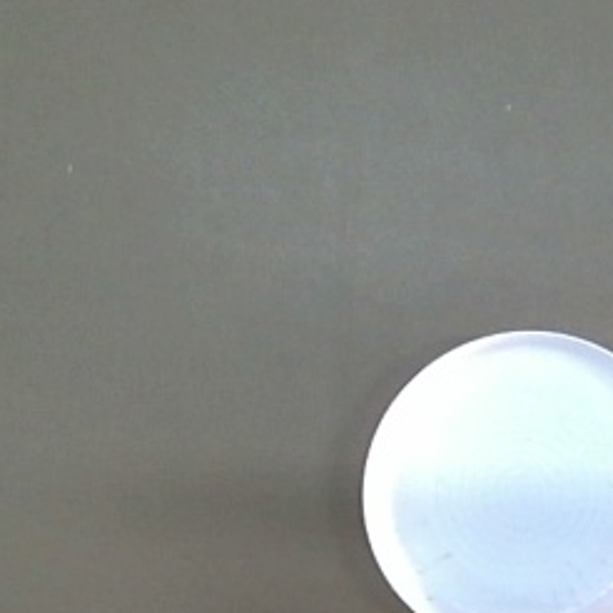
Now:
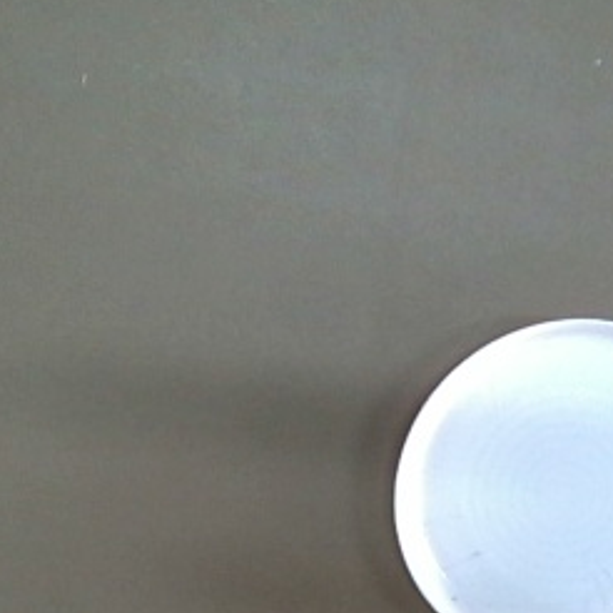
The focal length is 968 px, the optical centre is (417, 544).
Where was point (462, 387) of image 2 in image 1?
[416, 402]
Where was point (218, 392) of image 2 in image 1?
[202, 427]
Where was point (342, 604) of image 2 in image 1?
[330, 612]
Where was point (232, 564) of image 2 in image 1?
[228, 581]
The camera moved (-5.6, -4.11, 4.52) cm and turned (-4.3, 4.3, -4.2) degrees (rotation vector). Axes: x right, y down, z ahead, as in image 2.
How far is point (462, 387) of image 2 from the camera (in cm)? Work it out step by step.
Same point in image 1: (416, 402)
Lens distortion: small
Corrected for the turn = (416, 402) rotated by (4.3, -4.3, 4.2) degrees = (356, 324)
Shift in x = 356 - 462 = -106 px
Pixels from centre = 356 - 417 = -61 px
Depth = (focal length * move right - pixels from centre * move ahead) / shift = (968 * (-5.6) - (-61) * 4.52) / (-106) = (-5420.8 - (-275.72)) / (-106) = -5145.08 / (-106) = 48.5 cm
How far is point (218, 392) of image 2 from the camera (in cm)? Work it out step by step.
Same point in image 1: (202, 427)
Lens distortion: small
Corrected for the turn = (202, 427) rotated by (4.3, -4.3, 4.2) degrees = (133, 331)
Shift in x = 133 - 218 = -85 px
Pixels from centre = 133 - 417 = -284 px
Depth = (focal length * move right - pixels from centre * move ahead) / shift = (968 * (-5.6) - (-284) * 4.52) / (-85) = (-5420.8 - (-1283.68)) / (-85) = -4137.12 / (-85) = 48.7 cm
